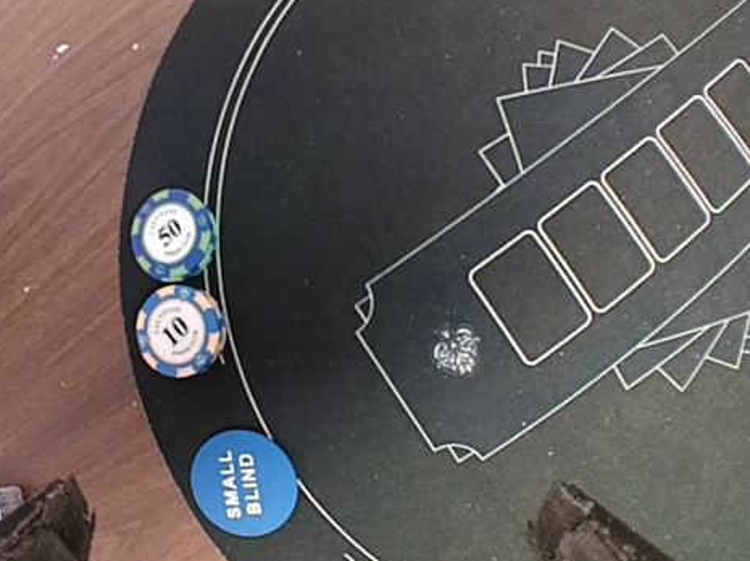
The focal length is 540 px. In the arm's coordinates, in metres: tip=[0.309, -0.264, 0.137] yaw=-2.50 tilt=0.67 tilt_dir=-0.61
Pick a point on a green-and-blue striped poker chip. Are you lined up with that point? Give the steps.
Green-and-blue striped poker chip: at (173, 224)
Where the gripper would land, going straight down: (383, 432)
Offset right in the image ~ -0.089 m
Offset up in the image ~ 0.088 m
Image right, in the arm's axes = (cos(yaw), sin(yaw)) = (cos(-2.50), sin(-2.50)) = (-0.801, -0.598)
Image up, in the arm's axes = (-sin(yaw), cos(yaw)) = (0.598, -0.801)
Move = offset right * image right + offset up * image up = -0.089 * (-0.801, -0.598) + 0.088 * (0.598, -0.801) = (0.124, -0.017) m
New position = tip + move = (0.309, -0.264) + (0.124, -0.017) = (0.433, -0.281) m
Length of the move = sqrt(0.124**2 + (-0.017)**2) = 0.125 m
Lined up (within 0.02 m)? 0.125 >= 0.02, so no
